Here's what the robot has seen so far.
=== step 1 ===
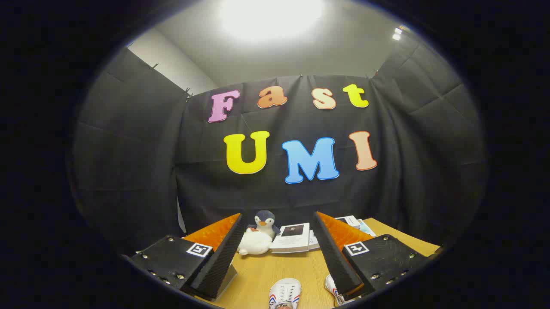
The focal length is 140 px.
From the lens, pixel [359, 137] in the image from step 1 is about eighty-eight centimetres away.
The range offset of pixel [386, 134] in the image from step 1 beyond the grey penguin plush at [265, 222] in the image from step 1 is nineteen centimetres.
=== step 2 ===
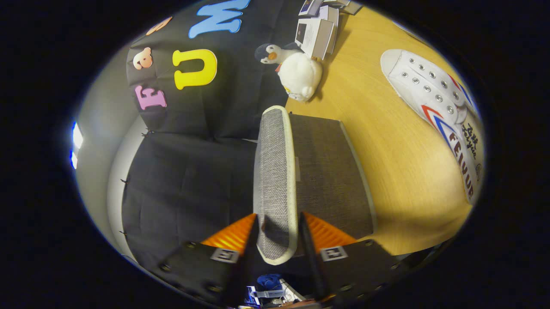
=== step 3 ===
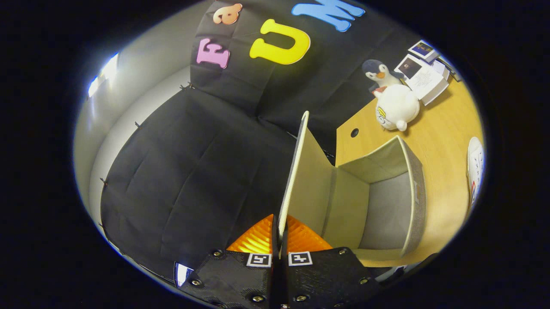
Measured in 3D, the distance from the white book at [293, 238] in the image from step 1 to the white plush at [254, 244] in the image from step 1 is eighteen centimetres.
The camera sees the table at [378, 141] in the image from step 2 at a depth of twenty centimetres.
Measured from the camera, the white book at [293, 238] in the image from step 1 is fifty-five centimetres away.
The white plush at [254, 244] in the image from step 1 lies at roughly forty-nine centimetres from the camera.
